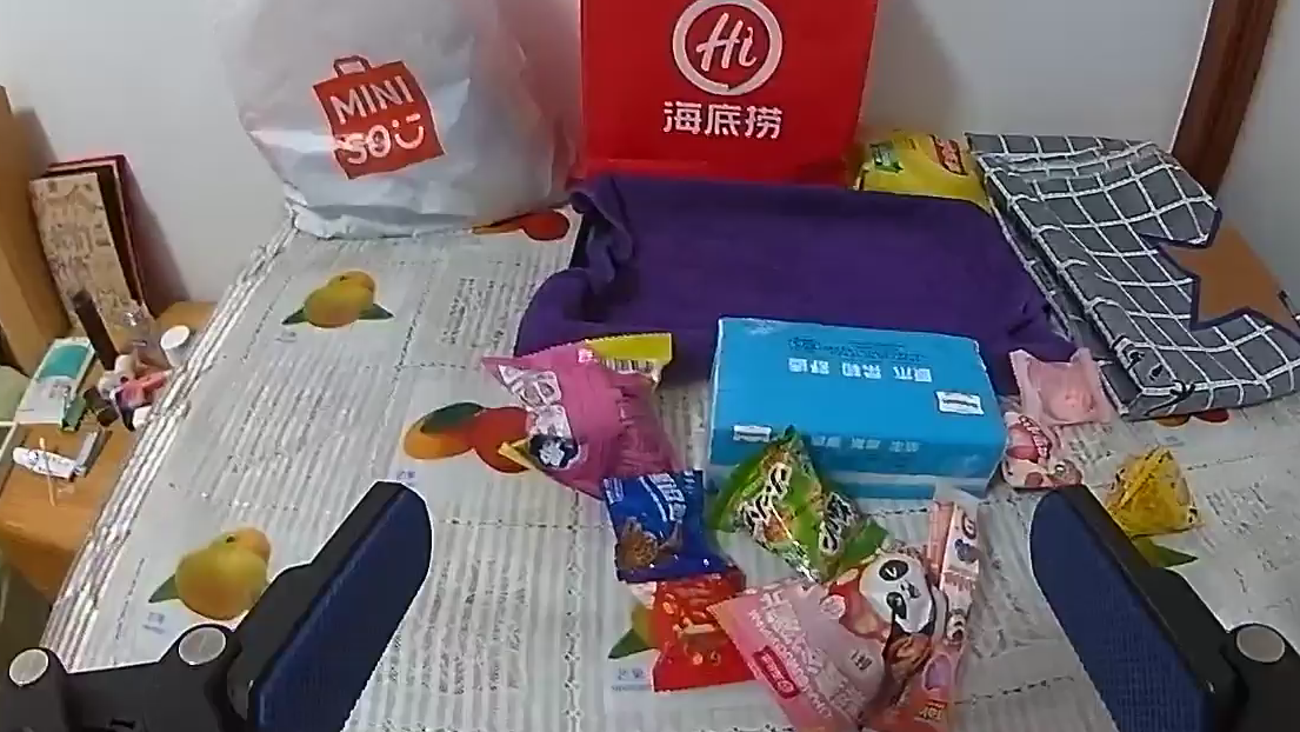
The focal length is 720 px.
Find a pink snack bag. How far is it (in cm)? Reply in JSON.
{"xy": [598, 430], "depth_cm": 34.2}
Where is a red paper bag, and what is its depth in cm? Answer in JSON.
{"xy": [728, 5], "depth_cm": 51.4}
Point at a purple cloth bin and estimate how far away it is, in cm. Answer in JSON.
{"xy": [670, 254], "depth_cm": 55.3}
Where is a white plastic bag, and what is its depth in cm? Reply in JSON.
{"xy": [375, 62], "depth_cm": 45.5}
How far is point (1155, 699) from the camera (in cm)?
6.4
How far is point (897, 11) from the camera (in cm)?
63.8
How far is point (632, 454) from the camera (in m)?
0.35
